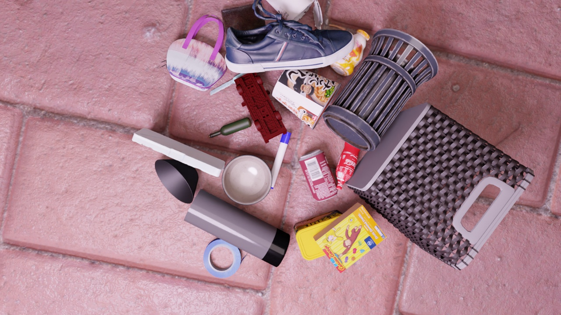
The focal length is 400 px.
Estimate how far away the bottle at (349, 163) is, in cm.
95.4
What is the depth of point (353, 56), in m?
0.918
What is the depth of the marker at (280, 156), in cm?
97.2
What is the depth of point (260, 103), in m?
0.908
